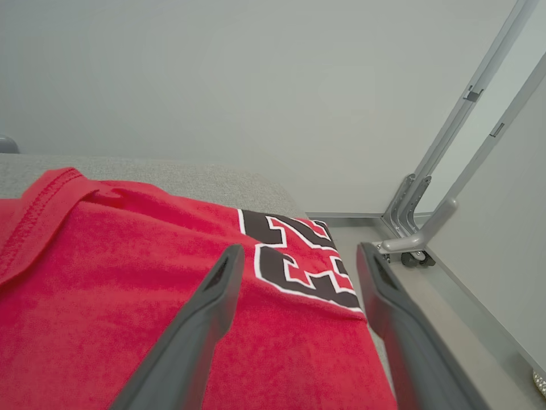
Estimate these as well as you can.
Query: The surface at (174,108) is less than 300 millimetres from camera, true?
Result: no
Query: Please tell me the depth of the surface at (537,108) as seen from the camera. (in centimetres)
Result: 48
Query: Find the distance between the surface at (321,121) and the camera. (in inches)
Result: 25
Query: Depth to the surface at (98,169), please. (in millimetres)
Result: 291
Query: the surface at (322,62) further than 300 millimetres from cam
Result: yes
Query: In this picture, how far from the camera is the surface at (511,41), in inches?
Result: 23
